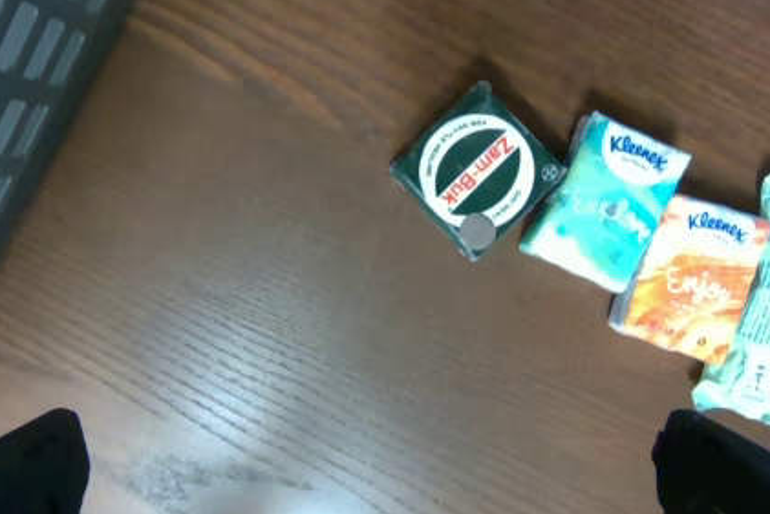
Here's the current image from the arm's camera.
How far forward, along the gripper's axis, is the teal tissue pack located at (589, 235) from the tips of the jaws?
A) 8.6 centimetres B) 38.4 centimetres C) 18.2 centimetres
C
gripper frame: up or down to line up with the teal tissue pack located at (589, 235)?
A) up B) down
B
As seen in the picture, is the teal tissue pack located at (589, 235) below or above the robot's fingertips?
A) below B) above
B
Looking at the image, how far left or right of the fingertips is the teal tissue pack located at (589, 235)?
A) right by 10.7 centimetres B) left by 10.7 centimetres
A
